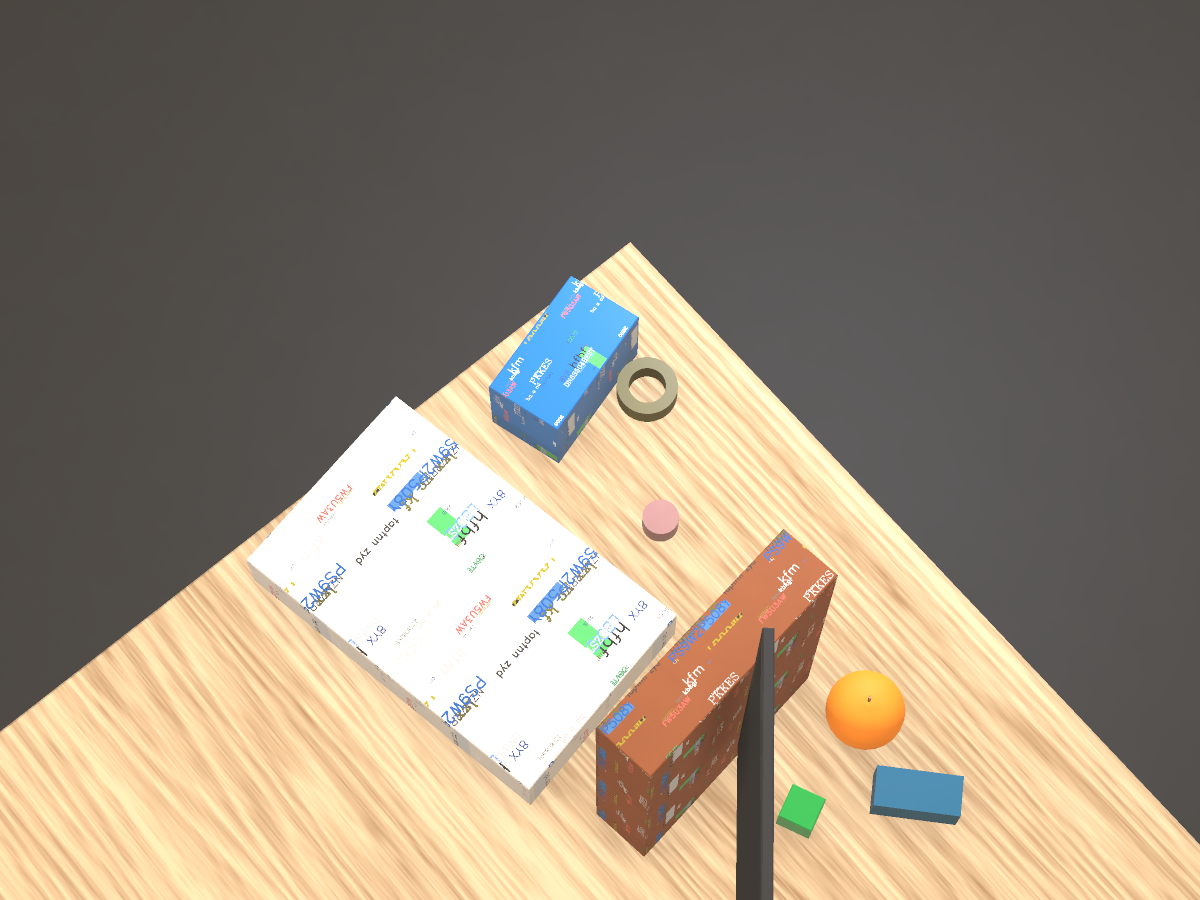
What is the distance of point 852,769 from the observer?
2.048m

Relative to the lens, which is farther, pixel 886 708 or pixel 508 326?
pixel 508 326

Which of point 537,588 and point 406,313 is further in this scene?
point 406,313

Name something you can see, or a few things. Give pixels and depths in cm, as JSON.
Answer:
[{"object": "cap", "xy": [660, 520], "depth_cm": 210.2}, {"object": "block", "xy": [916, 795], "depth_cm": 200.8}]

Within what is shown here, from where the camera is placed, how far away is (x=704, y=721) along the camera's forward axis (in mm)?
1782

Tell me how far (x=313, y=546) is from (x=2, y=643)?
84.7 cm

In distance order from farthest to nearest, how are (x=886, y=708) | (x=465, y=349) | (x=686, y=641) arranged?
1. (x=465, y=349)
2. (x=886, y=708)
3. (x=686, y=641)

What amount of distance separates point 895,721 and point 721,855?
17.7cm

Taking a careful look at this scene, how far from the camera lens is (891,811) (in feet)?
6.619

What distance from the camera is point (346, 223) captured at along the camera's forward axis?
2.958 m

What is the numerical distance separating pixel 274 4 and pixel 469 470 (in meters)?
1.166

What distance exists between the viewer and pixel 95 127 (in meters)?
3.003

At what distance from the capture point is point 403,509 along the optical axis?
2070 mm

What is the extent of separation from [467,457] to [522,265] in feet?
2.893

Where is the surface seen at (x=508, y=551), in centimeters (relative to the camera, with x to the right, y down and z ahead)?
(-7.5, 8.3, 205.7)

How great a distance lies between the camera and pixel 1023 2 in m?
3.063

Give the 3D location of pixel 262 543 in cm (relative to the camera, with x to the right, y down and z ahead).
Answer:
(-27.8, 7.7, 205.9)

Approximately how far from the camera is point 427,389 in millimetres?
2884
